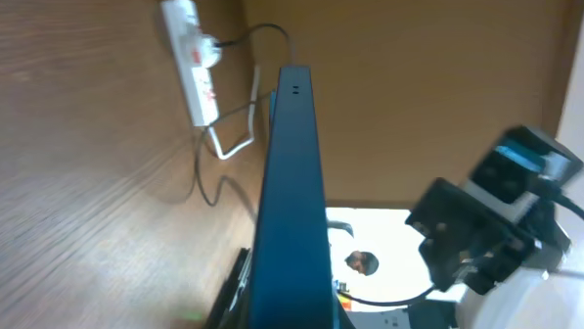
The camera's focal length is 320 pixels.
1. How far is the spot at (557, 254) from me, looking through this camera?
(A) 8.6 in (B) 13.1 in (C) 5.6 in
(B) 13.1 in
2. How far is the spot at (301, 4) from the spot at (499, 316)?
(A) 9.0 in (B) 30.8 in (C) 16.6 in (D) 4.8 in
(B) 30.8 in
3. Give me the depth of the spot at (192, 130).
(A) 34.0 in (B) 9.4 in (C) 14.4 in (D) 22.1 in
(D) 22.1 in
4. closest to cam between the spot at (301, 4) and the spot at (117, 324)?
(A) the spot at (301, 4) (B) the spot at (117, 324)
(B) the spot at (117, 324)
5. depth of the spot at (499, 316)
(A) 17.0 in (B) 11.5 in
(A) 17.0 in
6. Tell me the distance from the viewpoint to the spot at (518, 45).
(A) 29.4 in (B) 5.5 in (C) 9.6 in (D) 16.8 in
(A) 29.4 in
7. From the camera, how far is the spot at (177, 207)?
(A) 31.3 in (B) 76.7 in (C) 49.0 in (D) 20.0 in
(D) 20.0 in
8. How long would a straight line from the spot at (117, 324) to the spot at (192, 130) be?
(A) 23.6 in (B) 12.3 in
(B) 12.3 in
